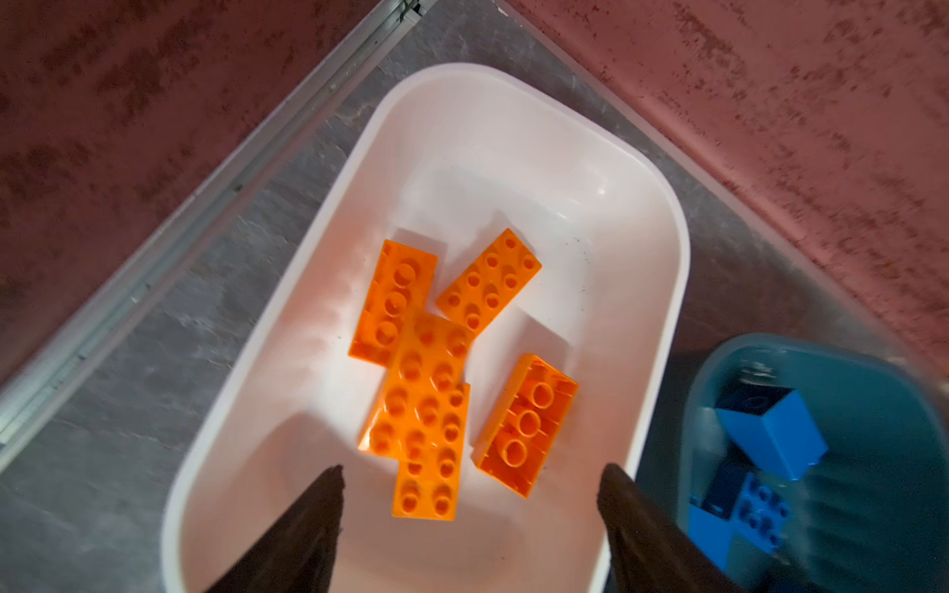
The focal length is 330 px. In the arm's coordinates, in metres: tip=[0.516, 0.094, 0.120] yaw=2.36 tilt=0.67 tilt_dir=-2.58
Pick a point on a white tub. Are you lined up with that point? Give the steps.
White tub: at (663, 287)
Going straight down, the gripper lands at: (440, 430)
Gap right in the picture ≈ 0.106 m
Gap up in the picture ≈ 0.066 m
Picture right, in the arm's axes = (cos(yaw), sin(yaw)) = (cos(2.36), sin(2.36)) = (-0.710, 0.704)
Picture up, in the arm's axes = (-sin(yaw), cos(yaw)) = (-0.704, -0.710)
Move = gap right * picture right + gap up * picture up = 0.106 * (-0.710, 0.704) + 0.066 * (-0.704, -0.710) = (-0.122, 0.028) m
New position = tip + move = (0.516, 0.094) + (-0.122, 0.028) = (0.394, 0.122) m
Distance to move = sqrt((-0.122)^2 + 0.028^2) = 0.125 m
Lined up (within 0.02 m)? 0.125 >= 0.02, so no
